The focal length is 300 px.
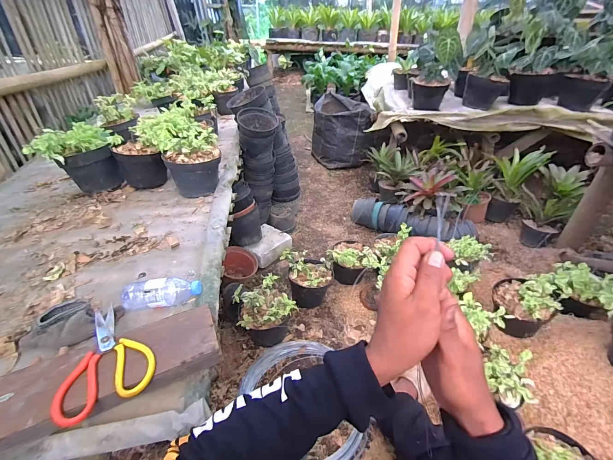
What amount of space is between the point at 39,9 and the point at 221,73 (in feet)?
3.63

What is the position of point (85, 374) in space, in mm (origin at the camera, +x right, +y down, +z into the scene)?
(-317, 208, 434)

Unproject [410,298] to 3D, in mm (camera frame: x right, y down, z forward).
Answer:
(101, 67, 293)

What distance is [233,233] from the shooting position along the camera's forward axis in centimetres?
128.2

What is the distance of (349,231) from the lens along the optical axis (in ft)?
5.20

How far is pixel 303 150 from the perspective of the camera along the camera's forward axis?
2.46m

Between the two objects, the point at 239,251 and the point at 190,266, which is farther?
the point at 239,251

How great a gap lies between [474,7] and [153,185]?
232.2 cm

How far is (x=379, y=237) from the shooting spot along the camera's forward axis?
1332mm

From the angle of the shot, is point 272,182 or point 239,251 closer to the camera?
point 239,251

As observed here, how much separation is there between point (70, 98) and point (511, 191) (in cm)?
282.1

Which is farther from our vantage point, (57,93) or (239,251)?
(57,93)

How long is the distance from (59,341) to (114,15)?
257.0cm

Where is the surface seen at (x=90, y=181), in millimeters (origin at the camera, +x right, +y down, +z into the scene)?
(-725, -163, 1015)

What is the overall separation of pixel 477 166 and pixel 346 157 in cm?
82.6

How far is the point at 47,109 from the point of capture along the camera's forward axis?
1.88m

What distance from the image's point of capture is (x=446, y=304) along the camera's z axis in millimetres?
303

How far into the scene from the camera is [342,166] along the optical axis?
216.4 centimetres

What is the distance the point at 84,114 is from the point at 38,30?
20.04 inches

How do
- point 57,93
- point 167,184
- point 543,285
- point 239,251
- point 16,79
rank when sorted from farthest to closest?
point 57,93 > point 16,79 > point 239,251 > point 167,184 > point 543,285

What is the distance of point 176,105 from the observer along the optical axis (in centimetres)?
136.3

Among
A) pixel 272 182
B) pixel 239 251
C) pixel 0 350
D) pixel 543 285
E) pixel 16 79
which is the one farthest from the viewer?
pixel 16 79

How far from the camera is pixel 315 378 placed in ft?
1.03
